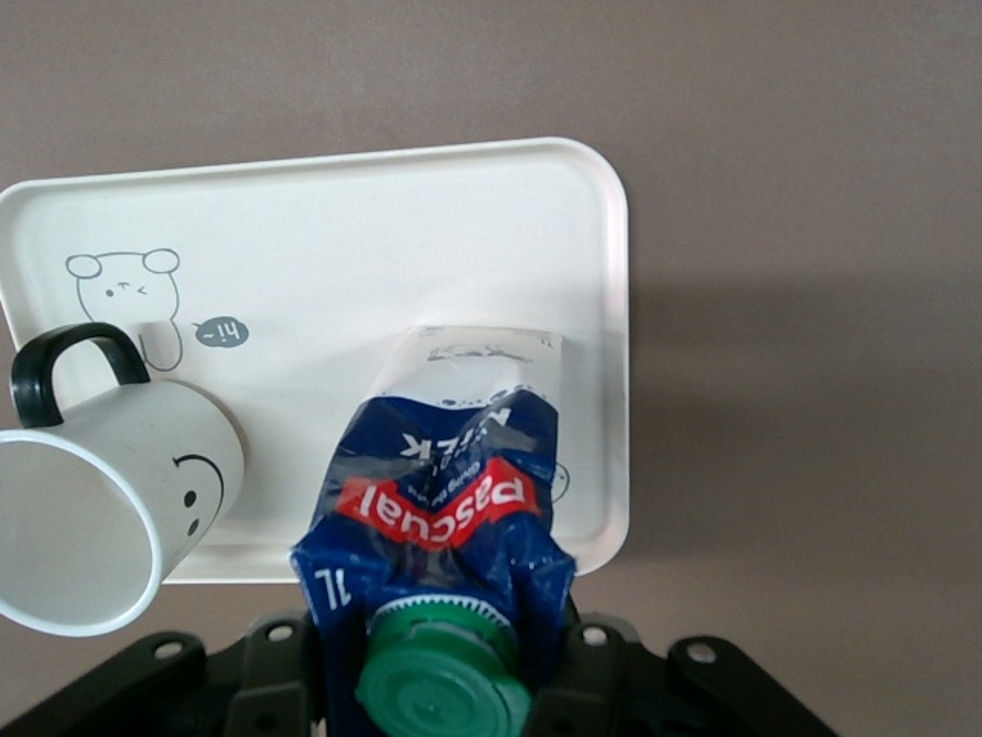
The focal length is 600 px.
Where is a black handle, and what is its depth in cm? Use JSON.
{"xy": [32, 369], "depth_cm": 23.0}
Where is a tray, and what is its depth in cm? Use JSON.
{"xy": [267, 283], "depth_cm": 28.8}
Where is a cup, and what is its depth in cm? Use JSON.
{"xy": [108, 498], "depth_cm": 30.2}
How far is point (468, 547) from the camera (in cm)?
12.3
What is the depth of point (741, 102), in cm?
25.4
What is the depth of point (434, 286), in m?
0.28
